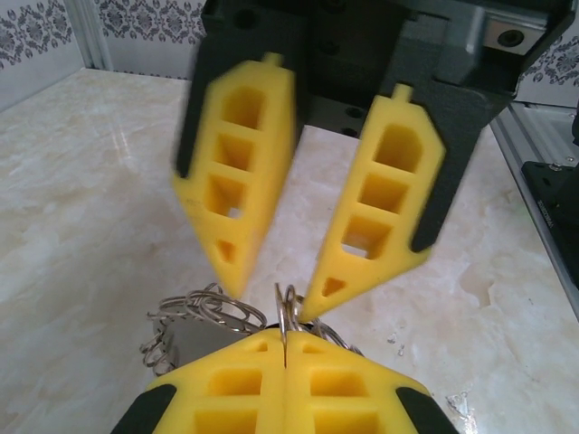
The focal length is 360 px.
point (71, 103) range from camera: 54 cm
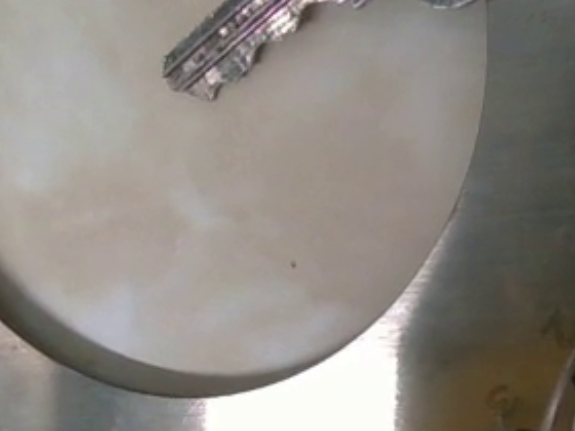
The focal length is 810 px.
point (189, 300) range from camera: 11 cm
